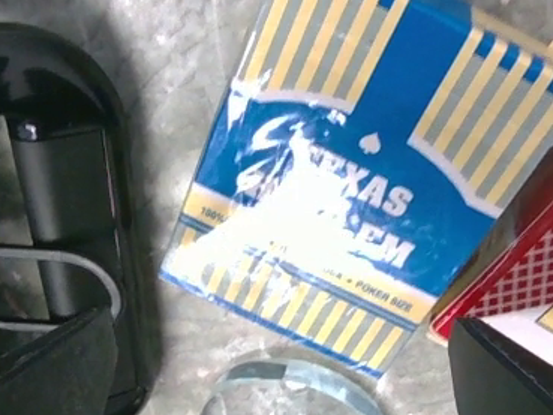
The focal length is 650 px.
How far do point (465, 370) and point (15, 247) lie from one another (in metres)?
0.115

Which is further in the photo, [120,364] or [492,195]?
[120,364]

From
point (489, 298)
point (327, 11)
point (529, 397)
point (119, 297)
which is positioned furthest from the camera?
point (119, 297)

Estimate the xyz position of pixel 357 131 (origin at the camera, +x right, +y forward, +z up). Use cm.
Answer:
(1.7, 13.7, 1.6)

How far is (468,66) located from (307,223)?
0.050m

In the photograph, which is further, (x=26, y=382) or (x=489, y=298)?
(x=489, y=298)

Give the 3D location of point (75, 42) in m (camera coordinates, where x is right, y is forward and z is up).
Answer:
(-0.050, 0.167, 0.041)

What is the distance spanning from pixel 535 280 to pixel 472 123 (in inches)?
1.57

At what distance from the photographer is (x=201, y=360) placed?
0.213 meters

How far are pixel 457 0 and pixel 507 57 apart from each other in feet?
0.063

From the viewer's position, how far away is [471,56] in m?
0.124

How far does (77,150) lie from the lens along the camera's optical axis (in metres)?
0.161

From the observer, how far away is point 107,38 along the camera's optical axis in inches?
6.47

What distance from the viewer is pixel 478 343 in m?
0.122

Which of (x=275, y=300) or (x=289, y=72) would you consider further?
(x=275, y=300)

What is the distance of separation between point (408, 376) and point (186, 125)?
3.94 inches

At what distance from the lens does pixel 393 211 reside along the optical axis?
14.4 cm

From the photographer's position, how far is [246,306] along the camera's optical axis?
169mm

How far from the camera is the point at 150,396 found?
22.8cm

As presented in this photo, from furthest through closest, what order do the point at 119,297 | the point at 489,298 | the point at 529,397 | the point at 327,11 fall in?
the point at 119,297, the point at 489,298, the point at 327,11, the point at 529,397

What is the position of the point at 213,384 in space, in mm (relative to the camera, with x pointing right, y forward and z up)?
(-21, 216, -60)

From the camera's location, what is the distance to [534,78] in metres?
0.123
